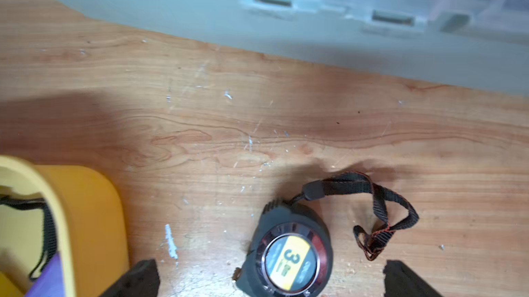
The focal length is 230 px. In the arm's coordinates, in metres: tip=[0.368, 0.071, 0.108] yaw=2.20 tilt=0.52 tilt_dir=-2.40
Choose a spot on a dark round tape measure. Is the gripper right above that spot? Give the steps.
Dark round tape measure: pixel (288, 256)
Spot straight below the gripper: (281, 230)
Offset right in the image ≈ 0.004 m
Offset up in the image ≈ -0.015 m
Image right, in the arm's axes = (cos(yaw), sin(yaw)) = (cos(2.20), sin(2.20)) = (-0.589, 0.808)
Image up, in the arm's axes = (-sin(yaw), cos(yaw)) = (-0.808, -0.589)
Move = offset right × image right + offset up × image up = 0.004 × (-0.589, 0.808) + (-0.015) × (-0.808, -0.589) = (0.010, 0.012) m
Target = tip + move = (0.368, 0.071) + (0.010, 0.012) = (0.378, 0.083) m
Distance to move = √(0.010² + 0.012²) = 0.016 m
Lined up (within 0.02 m)? 0.016 < 0.02, so yes
